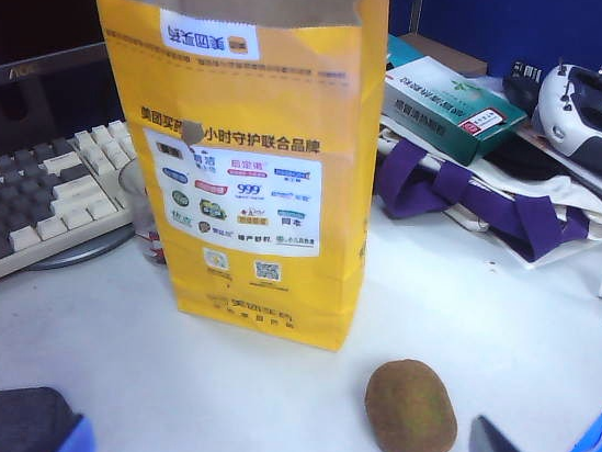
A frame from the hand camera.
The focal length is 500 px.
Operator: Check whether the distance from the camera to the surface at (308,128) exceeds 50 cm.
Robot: No.
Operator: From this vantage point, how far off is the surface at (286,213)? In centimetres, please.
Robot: 32.6 cm.
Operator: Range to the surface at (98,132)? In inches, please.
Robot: 22.6 in.
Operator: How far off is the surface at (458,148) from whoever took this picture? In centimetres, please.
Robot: 52.8 cm.
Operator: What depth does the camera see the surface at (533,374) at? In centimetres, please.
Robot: 40.9 cm.
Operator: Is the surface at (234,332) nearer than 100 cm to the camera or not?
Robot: Yes.
